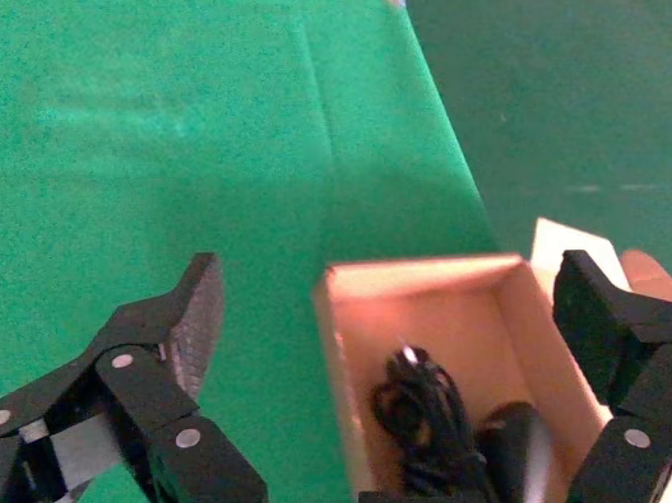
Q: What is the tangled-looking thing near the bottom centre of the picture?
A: A bundled black cable
Q: Please tell me the depth of the box seen at [412, 282] as seen from the camera. Roughly is fine.
A: roughly 42 cm
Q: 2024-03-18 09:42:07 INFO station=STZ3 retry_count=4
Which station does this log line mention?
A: STZ3
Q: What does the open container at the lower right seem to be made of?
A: Cardboard
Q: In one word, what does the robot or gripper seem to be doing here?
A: Packing
